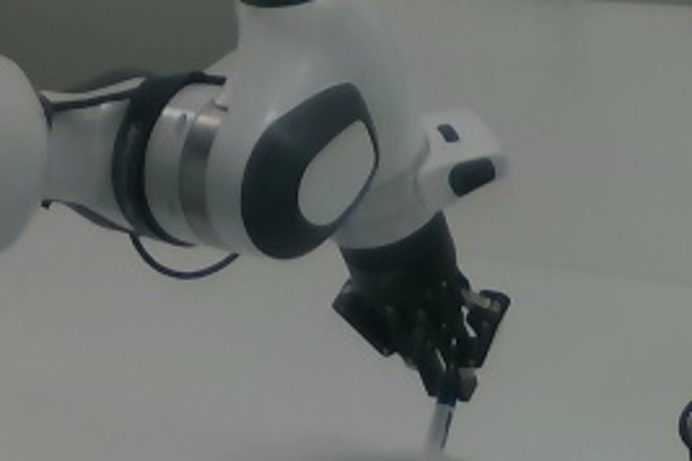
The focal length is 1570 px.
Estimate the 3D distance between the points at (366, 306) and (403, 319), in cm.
3.4
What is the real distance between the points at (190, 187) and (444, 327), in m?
0.259
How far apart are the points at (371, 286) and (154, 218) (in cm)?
17.5
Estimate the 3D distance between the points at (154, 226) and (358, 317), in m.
0.225
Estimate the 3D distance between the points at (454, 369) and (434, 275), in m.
0.099
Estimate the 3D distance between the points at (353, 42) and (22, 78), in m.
0.244
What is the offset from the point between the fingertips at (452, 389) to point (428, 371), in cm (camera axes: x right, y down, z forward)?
-1.7, -1.4, -1.3
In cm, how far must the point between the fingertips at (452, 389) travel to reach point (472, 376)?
3.1
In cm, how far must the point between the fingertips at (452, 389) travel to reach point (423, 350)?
4.1
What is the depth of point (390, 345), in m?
1.140
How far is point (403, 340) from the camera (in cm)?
111.8
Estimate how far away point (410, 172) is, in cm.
99.2
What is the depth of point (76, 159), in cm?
90.5
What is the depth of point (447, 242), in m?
1.059
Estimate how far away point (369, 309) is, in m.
1.135
